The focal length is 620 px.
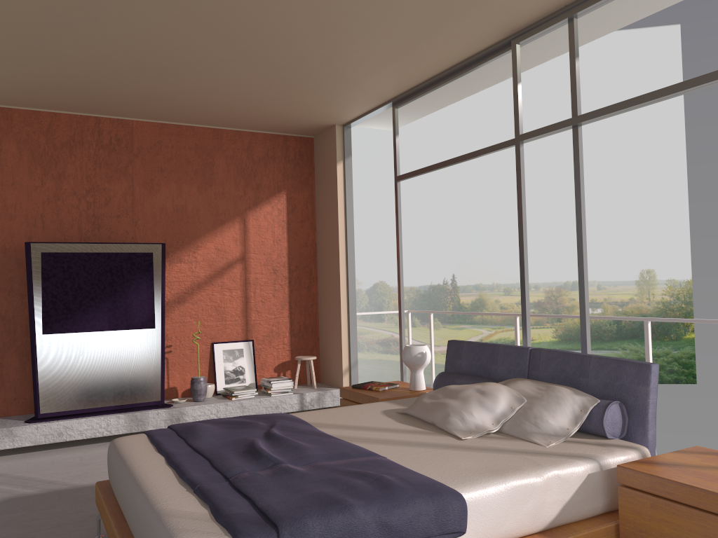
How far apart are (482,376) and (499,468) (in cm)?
152

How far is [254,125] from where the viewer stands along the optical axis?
265 inches

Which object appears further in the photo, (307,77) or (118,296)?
(118,296)

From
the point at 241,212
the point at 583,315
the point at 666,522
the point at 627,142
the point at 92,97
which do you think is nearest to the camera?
the point at 666,522

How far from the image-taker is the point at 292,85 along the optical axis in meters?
5.48

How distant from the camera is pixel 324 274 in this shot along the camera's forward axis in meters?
7.11

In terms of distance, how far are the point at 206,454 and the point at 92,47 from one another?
3.19 meters

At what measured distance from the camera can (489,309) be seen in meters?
23.0

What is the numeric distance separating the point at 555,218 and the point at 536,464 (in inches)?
831

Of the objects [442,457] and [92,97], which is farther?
[92,97]

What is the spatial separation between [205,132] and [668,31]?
2107 centimetres

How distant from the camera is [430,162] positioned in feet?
77.3

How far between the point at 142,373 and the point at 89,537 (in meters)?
2.47

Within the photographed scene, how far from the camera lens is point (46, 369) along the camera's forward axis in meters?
5.47

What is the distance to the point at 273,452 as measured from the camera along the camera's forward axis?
2.90 m

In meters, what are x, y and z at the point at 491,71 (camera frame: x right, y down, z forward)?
(1.12, -1.68, 5.28)

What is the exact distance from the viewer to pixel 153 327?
5.94m

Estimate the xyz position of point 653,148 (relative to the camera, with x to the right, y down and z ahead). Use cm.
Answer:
(1044, -427, 2207)

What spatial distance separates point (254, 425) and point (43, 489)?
6.59 ft

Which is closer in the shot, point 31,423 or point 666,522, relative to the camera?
point 666,522

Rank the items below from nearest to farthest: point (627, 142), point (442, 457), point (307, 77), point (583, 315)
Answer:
point (442, 457) → point (583, 315) → point (307, 77) → point (627, 142)

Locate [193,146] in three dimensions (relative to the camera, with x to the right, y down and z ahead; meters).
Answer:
(-1.77, -1.31, 6.64)

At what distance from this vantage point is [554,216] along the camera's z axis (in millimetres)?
22645
